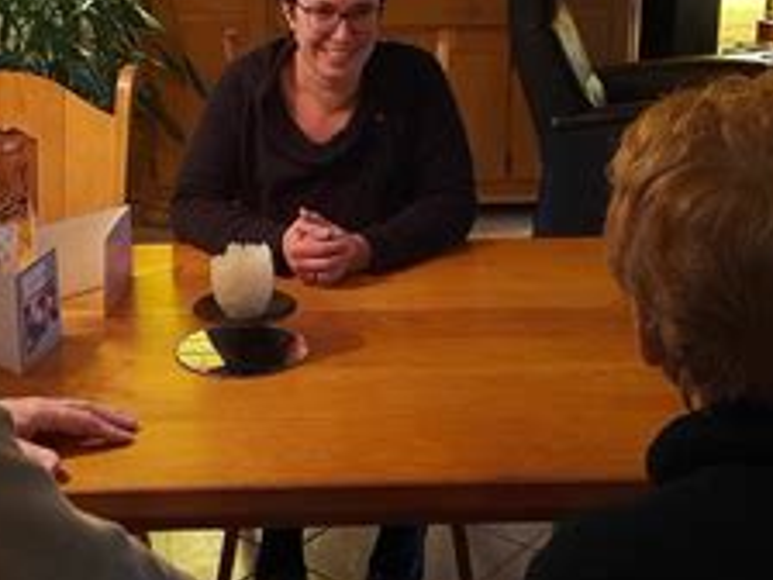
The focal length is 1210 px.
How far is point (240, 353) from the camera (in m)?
1.53
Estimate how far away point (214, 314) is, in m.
1.67
